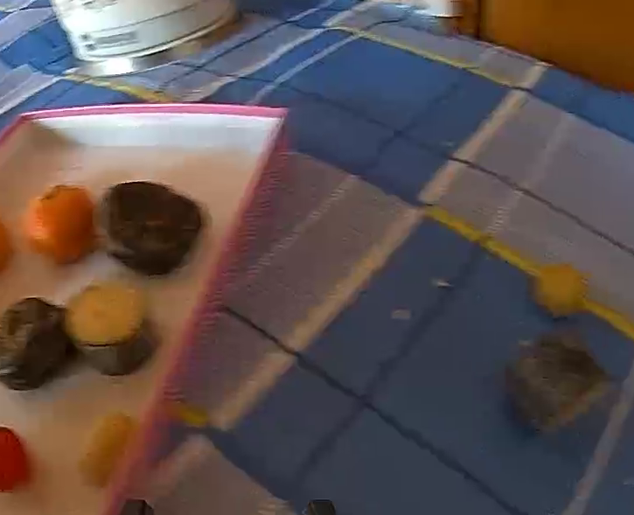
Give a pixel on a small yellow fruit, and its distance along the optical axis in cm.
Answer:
(107, 448), 16.7 cm

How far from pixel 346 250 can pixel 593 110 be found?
23.1cm

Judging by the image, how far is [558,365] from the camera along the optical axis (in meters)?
0.182

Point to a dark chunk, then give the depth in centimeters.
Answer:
(553, 382), 18.0 centimeters

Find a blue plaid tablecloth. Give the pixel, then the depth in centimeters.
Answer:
[545, 181], 29.2 centimeters

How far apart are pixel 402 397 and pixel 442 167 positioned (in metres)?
0.146

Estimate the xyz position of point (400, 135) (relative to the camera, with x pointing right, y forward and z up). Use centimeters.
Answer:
(5.1, 32.0, 7.5)

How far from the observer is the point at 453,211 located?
0.908ft

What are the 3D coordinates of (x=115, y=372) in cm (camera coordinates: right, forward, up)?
(-8.3, 20.8, -4.6)

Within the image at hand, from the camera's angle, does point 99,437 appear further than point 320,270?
No

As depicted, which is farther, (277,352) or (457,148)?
(457,148)

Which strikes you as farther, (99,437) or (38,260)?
(38,260)

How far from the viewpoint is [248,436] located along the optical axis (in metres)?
0.197

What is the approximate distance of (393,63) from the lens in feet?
1.252

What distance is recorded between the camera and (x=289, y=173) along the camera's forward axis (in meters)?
0.299

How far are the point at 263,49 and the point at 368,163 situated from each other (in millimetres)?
174

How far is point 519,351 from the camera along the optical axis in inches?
8.66

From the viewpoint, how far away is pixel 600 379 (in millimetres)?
177

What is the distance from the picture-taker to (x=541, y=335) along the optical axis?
0.738 feet

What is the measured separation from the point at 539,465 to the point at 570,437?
20mm
